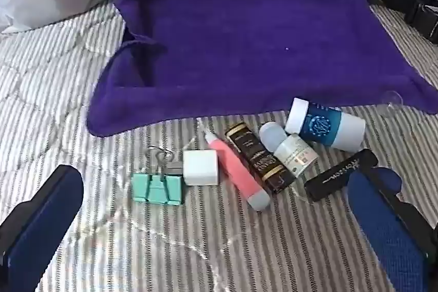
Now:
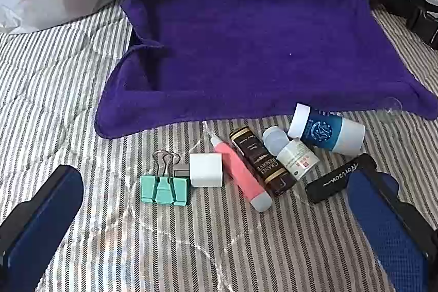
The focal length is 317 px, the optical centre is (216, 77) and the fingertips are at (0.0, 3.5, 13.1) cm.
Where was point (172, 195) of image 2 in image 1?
[166, 194]
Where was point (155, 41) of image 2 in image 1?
[148, 37]
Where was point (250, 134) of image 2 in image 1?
[246, 130]
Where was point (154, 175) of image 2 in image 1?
[146, 173]
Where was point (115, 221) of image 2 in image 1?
[107, 221]
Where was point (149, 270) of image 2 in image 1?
[142, 272]
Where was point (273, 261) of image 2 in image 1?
[272, 262]
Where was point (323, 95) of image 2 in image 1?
[321, 90]
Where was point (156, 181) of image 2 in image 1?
[149, 179]
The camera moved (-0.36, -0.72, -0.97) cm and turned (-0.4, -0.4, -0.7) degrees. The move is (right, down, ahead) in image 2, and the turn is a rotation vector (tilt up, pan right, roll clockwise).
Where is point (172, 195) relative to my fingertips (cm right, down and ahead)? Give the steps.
In image 1: (166, 194)
Lens distortion: small
With the camera's turn undone = (166, 194) rotated by (0.4, 0.4, 0.7) degrees = (167, 191)
Parallax in x = 167 - 172 = -5 px, too small to triangulate
Depth ~ 26.2 cm
Right of the camera ~ -3.8 cm
Down from the camera ~ 10.4 cm
Offset = (right, down, depth) - fingertips = (-3.8, 10.4, 26.2) - (0.0, 3.5, 13.1) = (-3.8, 6.9, 13.1) cm
Would the fingertips close on that exact spot? no
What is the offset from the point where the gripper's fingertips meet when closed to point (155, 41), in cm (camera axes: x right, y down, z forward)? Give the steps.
In image 1: (148, 37)
Lens distortion: small
With the camera's turn undone = (148, 37) rotated by (0.4, 0.4, 0.7) degrees = (151, 34)
Parallax in y = 34 - 41 = -7 px, too small to triangulate
Depth ~ 37.1 cm
Right of the camera = (x - centre x) * depth / focal length = (155 - 216) * 37.1 / 317 = -7.1 cm
Down from the camera = (y - centre y) * depth / focal length = (41 - 77) * 37.1 / 317 = -4.2 cm
Offset = (right, down, depth) - fingertips = (-7.1, -4.2, 37.1) - (0.0, 3.5, 13.1) = (-7.1, -7.7, 24.0) cm
Would the fingertips close on that exact spot? no
